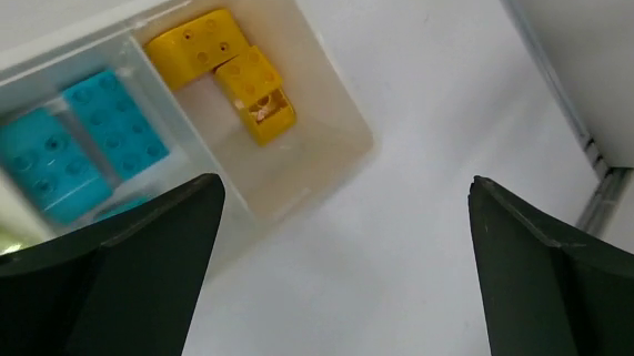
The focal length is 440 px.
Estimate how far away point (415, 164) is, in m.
0.411
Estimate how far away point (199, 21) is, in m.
0.272
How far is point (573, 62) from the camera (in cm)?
55.4
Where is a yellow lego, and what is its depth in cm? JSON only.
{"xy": [193, 48], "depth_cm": 27.0}
